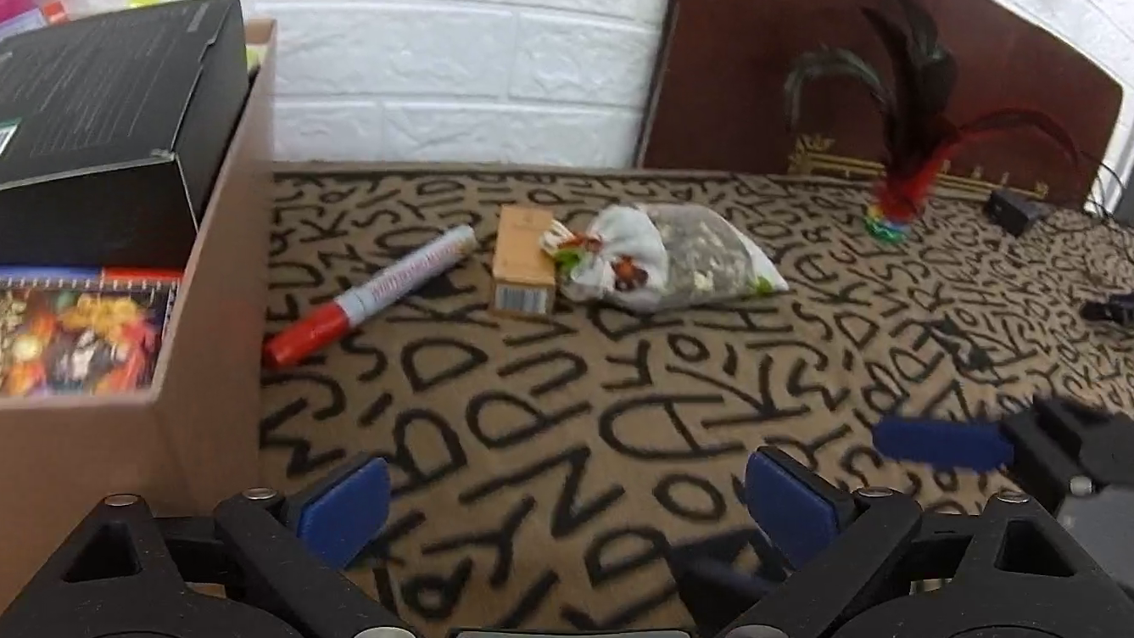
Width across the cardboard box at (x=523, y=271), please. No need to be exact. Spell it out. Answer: one inch
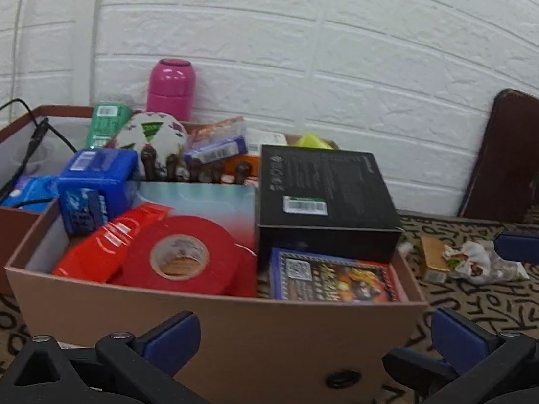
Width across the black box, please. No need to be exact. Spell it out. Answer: four inches
